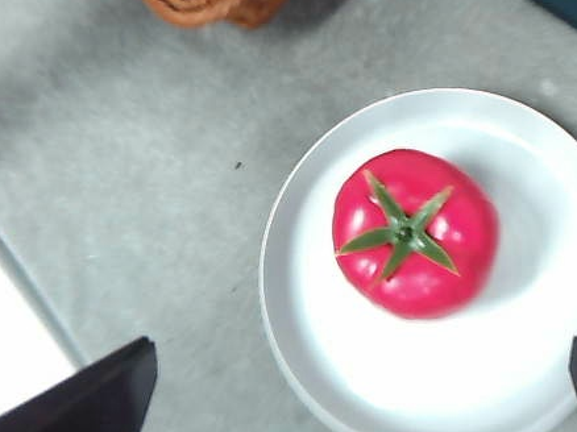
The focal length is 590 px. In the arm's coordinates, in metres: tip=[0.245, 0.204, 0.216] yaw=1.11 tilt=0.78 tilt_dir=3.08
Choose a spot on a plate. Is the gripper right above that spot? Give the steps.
Plate: pixel (524, 372)
Going straight down, the gripper lands at: (496, 393)
Error right in the image ≈ 0.014 m
Error up in the image ≈ 0.009 m
Image right, in the arm's axes = (cos(yaw), sin(yaw)) = (cos(1.11), sin(1.11)) = (0.445, 0.896)
Image up, in the arm's axes = (-sin(yaw), cos(yaw)) = (-0.896, 0.445)
Move = error right × image right + error up × image up = 0.014 × (0.445, 0.896) + 0.009 × (-0.896, 0.445) = (-0.002, 0.017) m
Goal = tip + move = (0.245, 0.204) + (-0.002, 0.017) = (0.243, 0.221) m
Distance to move = √((-0.002)² + 0.017²) = 0.017 m
Lined up (within 0.02 m)? 0.017 < 0.02, so yes
